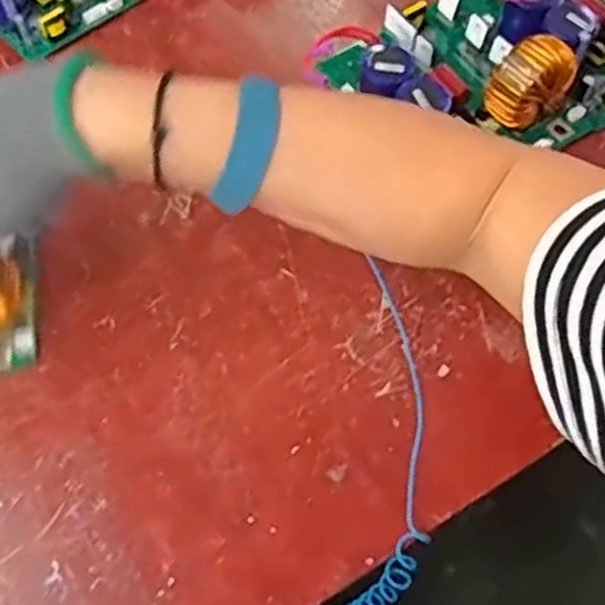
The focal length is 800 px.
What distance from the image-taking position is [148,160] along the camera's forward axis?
13.22 inches

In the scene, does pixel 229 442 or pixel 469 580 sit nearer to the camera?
pixel 229 442

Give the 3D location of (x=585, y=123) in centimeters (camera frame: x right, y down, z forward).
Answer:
(18.8, -12.0, 53.5)

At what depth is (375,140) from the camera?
1.209 ft

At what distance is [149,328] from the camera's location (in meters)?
0.46

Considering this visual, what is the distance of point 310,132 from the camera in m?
0.36

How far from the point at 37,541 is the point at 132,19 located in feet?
1.23

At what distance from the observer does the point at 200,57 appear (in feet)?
1.85

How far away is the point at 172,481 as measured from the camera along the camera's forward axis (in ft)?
1.39

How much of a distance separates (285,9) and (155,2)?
9.9 cm

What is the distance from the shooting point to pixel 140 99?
1.081ft

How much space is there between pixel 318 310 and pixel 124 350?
115 mm

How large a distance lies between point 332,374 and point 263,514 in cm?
8.6

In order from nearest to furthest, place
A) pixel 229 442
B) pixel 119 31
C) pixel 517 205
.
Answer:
pixel 517 205, pixel 229 442, pixel 119 31

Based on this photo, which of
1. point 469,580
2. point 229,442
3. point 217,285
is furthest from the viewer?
point 469,580

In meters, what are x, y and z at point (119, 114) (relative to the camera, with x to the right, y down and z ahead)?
(-0.076, -0.078, 0.324)

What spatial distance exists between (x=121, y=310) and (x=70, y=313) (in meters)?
0.03

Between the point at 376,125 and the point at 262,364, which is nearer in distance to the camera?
the point at 376,125

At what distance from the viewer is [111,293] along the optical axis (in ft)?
1.56

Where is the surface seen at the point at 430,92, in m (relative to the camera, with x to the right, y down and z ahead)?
(0.079, -0.130, 0.491)

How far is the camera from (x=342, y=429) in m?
0.44

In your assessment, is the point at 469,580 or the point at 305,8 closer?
the point at 305,8

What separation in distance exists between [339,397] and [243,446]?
5.9 cm
